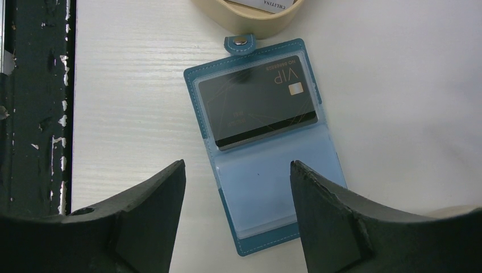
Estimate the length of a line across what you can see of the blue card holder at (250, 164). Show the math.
Real span ≈ 15.3 cm
Edges: (243, 55), (297, 237)
Span in pixels = sqrt((297 - 243)^2 + (237 - 55)^2) = 190 px
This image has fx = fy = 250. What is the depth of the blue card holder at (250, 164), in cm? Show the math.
Distance from the camera = focal length * real span / span in pixels = 250 * 15.3 / 190 = 20.1 cm
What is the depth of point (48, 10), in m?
0.194
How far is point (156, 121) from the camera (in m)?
0.200
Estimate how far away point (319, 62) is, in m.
0.210
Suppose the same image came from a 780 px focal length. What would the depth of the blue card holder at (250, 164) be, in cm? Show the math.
Distance from the camera = focal length * real span / span in pixels = 780 * 15.3 / 190 = 62.8 cm
